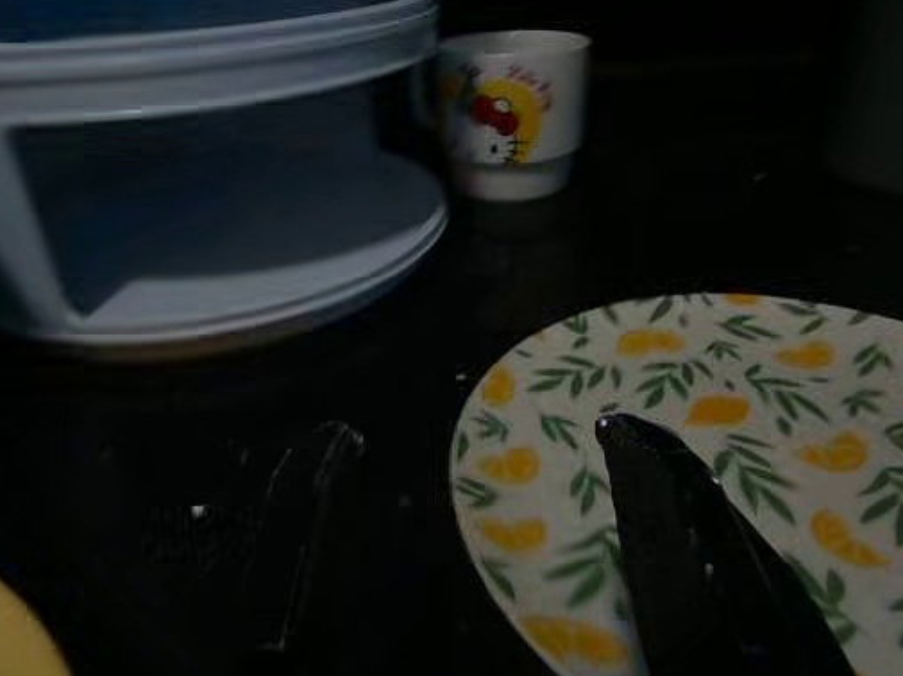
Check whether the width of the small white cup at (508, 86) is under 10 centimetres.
yes
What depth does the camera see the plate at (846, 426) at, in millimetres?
234 millimetres
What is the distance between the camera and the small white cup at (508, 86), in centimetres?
37.8 centimetres
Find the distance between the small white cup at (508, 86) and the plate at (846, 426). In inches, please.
9.1 inches
